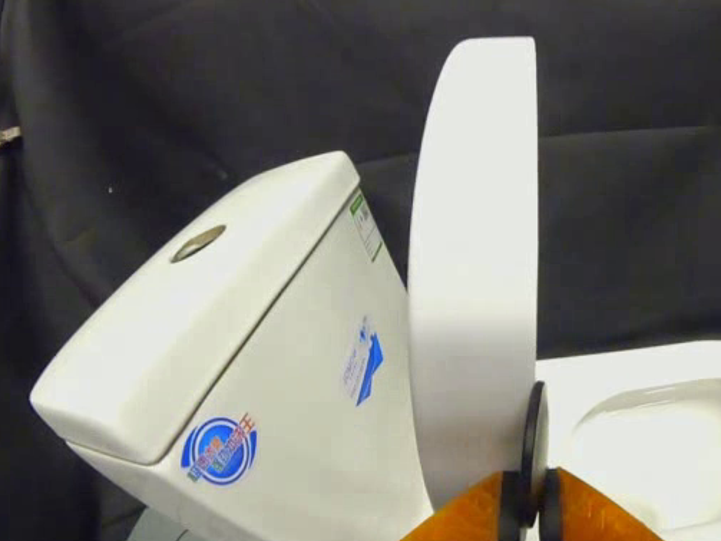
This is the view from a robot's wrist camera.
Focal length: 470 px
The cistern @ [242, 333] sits 282 millimetres from the camera.
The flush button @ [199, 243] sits 358 millimetres from the camera.
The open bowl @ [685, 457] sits 474 millimetres from the camera.
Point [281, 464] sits 285 millimetres from the camera.
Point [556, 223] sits 737 millimetres from the camera.
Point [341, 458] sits 344 millimetres from the camera.
